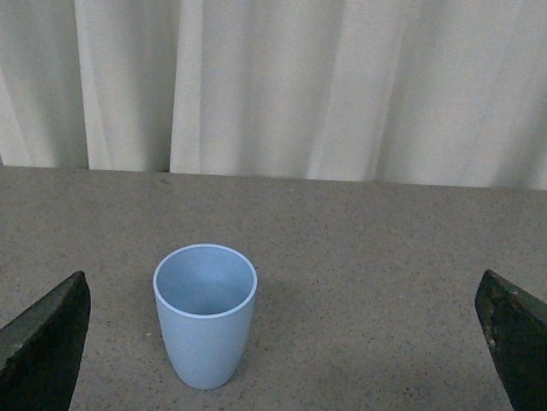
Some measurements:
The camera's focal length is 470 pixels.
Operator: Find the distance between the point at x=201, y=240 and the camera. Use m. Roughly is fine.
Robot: 0.56 meters
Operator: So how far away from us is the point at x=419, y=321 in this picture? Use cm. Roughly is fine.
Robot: 47 centimeters
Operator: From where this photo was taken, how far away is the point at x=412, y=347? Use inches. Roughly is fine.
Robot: 17 inches
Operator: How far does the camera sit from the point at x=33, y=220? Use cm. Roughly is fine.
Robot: 57 centimeters
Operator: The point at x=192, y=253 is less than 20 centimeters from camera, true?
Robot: No
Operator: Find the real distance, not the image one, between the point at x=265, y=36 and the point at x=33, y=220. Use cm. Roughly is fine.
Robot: 38 centimeters
